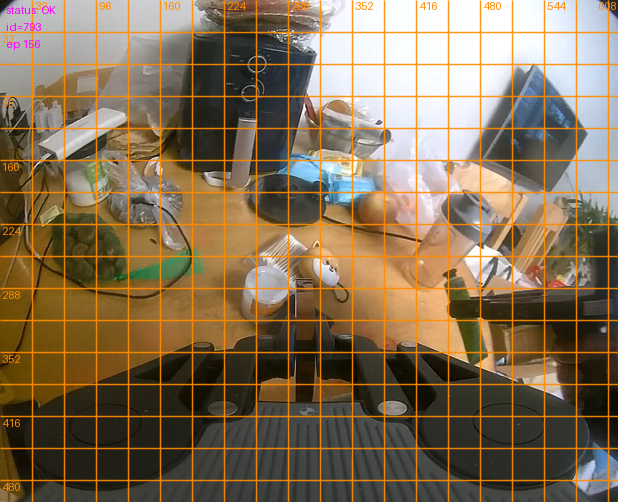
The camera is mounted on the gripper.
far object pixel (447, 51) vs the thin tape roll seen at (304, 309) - pixel (447, 51)
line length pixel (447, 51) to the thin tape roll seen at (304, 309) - 1.131 meters
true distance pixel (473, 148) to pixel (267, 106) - 1.126 meters
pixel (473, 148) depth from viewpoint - 1.135 meters
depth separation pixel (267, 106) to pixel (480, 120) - 0.549 meters
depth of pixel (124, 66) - 0.517 meters
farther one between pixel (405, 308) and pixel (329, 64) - pixel (329, 64)
